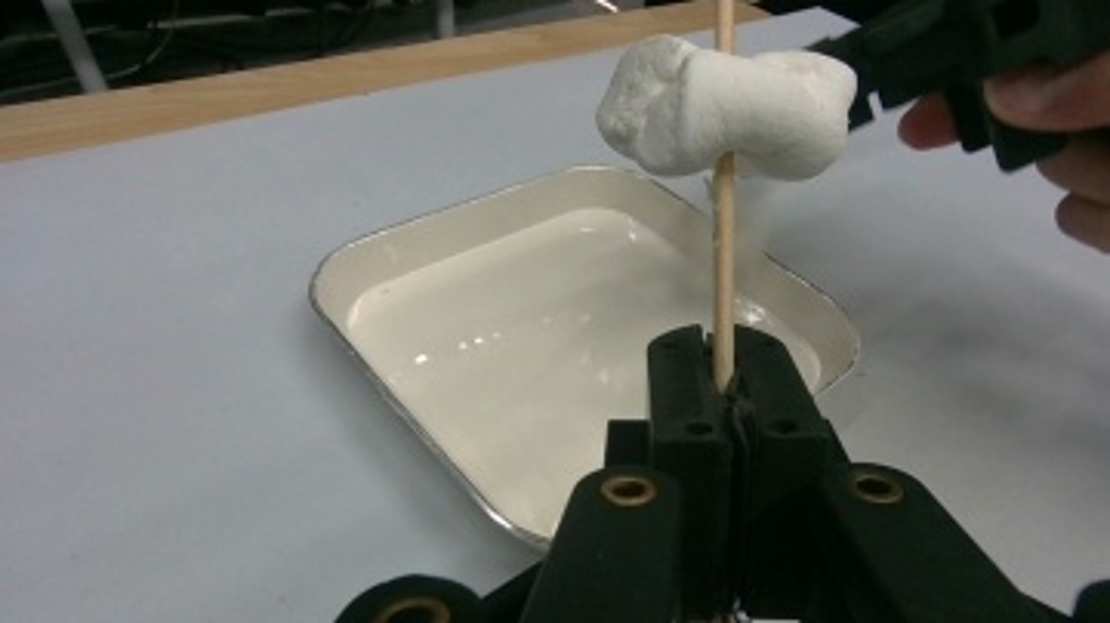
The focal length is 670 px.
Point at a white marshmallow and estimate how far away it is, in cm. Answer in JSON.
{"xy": [698, 103], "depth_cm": 10.1}
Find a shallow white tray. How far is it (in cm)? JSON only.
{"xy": [501, 303], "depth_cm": 25.1}
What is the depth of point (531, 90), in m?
0.383
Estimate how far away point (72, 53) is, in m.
1.267
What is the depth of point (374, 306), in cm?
24.1
